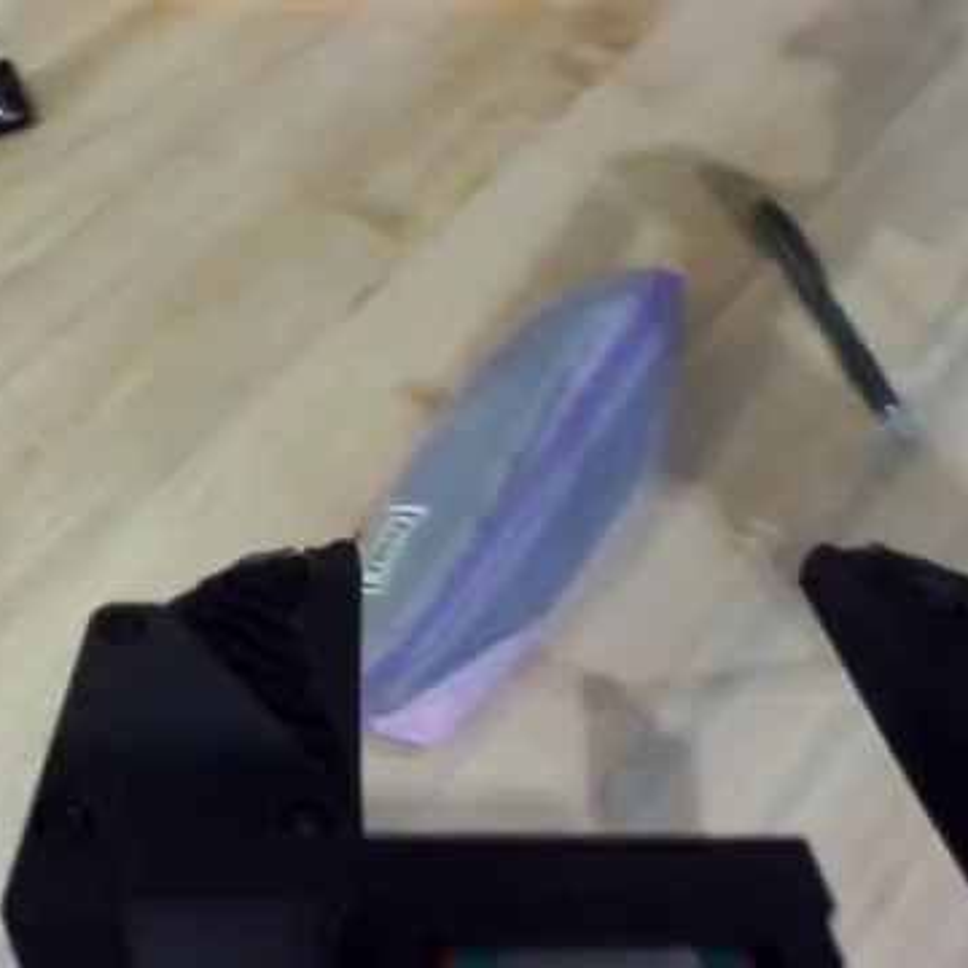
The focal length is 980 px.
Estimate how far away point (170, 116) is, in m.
0.525
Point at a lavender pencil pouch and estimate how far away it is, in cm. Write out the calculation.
Location: (533, 461)
Edges: (428, 438), (592, 547)
Apparent size = sqrt((592 - 428)**2 + (547 - 438)**2) = 197 px
True size ~ 7.8 cm
Distance = focal length * true size / apparent size = 980 * 7.8 / 197 = 38.8 cm
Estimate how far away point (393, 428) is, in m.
0.460
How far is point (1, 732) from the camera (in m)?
0.404
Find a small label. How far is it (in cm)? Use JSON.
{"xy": [407, 514], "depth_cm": 38.2}
